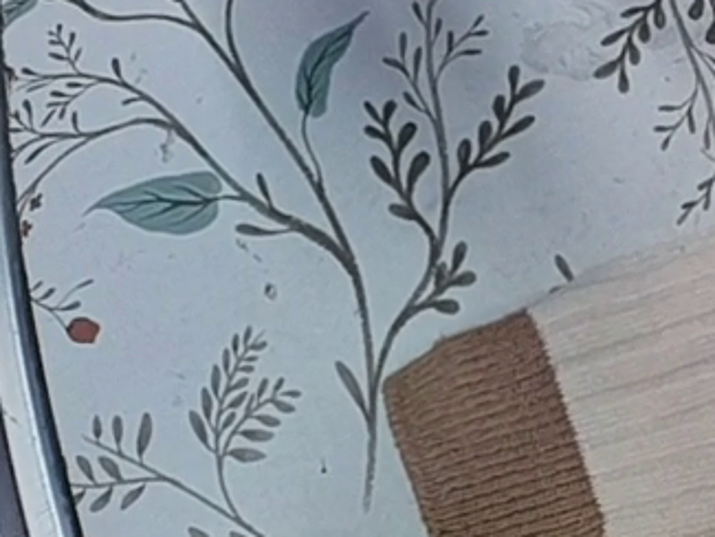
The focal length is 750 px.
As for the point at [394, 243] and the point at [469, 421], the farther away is the point at [394, 243].
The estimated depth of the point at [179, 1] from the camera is 18.3 cm.
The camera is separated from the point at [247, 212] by 15.3 cm.
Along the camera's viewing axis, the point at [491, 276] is 13.5 cm out.
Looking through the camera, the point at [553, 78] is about 14.6 cm away.
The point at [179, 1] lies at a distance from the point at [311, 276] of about 8.9 cm.
